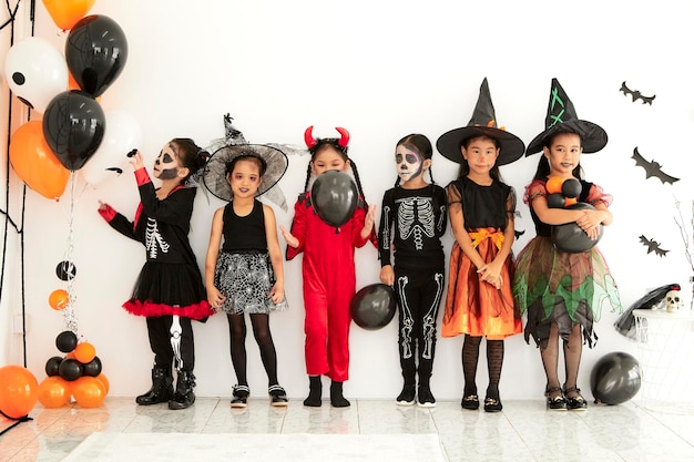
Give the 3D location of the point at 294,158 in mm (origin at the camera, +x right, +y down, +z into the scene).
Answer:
(-266, -364, 3869)

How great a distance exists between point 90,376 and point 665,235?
2.93 meters

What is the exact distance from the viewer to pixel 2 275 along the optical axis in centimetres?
368

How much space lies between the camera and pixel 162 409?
3.65m

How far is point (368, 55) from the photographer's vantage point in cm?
389

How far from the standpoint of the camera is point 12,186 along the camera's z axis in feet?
12.3

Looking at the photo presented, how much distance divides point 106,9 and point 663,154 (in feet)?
9.56

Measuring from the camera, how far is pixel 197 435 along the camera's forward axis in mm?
3191

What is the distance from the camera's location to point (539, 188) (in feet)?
11.9

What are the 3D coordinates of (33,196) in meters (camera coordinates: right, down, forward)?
(-1.57, -0.17, 3.85)

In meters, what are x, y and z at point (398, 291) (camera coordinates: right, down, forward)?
(0.25, 0.30, 3.75)

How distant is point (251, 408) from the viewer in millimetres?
3672

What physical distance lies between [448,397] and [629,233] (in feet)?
4.07

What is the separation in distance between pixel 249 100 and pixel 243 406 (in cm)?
151

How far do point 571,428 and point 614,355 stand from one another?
1.90ft

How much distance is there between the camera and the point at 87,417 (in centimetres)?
349

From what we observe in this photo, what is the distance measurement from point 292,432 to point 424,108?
5.67ft

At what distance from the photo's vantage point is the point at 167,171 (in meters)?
3.69
